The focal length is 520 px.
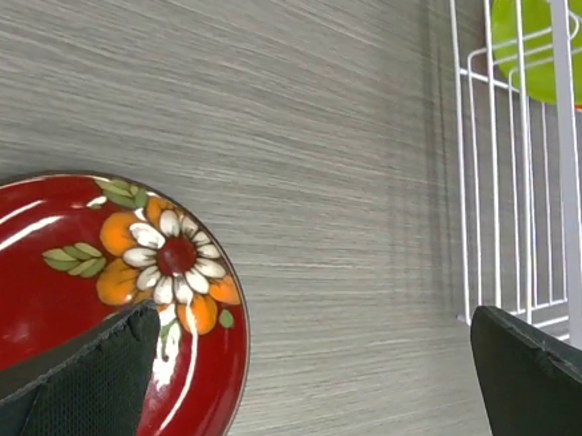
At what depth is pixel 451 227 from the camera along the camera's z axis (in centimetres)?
40.6

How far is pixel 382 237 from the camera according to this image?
0.360 metres

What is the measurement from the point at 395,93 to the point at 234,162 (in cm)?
14.8

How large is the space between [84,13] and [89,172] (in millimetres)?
77

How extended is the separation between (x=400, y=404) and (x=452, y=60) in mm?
275

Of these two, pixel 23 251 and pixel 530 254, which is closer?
pixel 23 251

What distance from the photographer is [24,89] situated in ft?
0.772

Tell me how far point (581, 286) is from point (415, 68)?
0.652 feet

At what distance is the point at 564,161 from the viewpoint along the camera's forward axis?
0.306 metres

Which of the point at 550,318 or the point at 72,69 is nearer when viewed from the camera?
the point at 72,69

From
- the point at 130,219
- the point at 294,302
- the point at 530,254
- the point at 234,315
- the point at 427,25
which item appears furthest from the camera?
the point at 530,254

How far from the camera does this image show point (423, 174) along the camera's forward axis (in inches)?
15.37

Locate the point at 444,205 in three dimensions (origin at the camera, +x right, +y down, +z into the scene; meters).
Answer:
(0.121, -0.010, 0.403)

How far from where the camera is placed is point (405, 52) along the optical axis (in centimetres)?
38.9

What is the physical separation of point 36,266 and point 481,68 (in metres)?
0.385

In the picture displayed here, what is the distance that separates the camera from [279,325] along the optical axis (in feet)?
0.993

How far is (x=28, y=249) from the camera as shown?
220 millimetres

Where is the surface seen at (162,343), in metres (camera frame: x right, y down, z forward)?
(-0.061, 0.060, 0.250)

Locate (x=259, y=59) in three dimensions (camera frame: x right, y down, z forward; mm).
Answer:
(-18, -92, 310)

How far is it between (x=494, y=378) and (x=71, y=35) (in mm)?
231

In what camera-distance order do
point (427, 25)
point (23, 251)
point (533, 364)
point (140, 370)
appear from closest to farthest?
1. point (533, 364)
2. point (140, 370)
3. point (23, 251)
4. point (427, 25)

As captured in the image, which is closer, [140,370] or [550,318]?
[140,370]

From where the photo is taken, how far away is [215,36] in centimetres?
29.4
